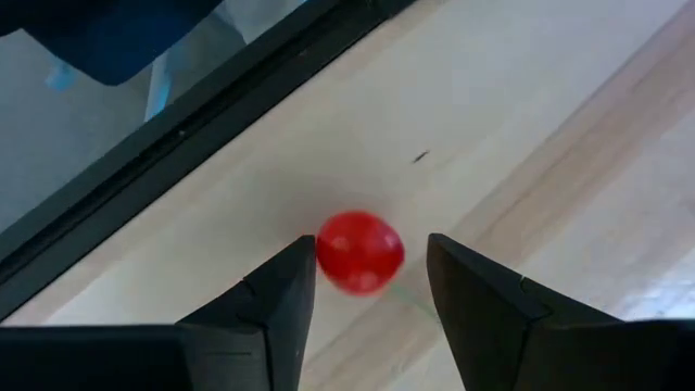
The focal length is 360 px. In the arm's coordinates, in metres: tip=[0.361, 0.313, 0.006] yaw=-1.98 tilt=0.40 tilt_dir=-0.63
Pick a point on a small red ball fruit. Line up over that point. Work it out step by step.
Small red ball fruit: at (361, 252)
Where the gripper would land: (378, 254)
Gap right in the image ~ -0.006 m
Gap up in the image ~ 0.002 m
Image right, in the arm's axes = (cos(yaw), sin(yaw)) = (cos(-1.98), sin(-1.98)) = (-0.398, -0.917)
Image up, in the arm's axes = (-sin(yaw), cos(yaw)) = (0.917, -0.398)
Move = gap right * image right + gap up * image up = -0.006 * (-0.398, -0.917) + 0.002 * (0.917, -0.398) = (0.004, 0.005) m
New position = tip + move = (0.361, 0.313) + (0.004, 0.005) = (0.365, 0.318) m
Length of the move = sqrt(0.004**2 + 0.005**2) = 0.006 m
Lined up already (within 0.02 m)? 0.006 < 0.02, so yes
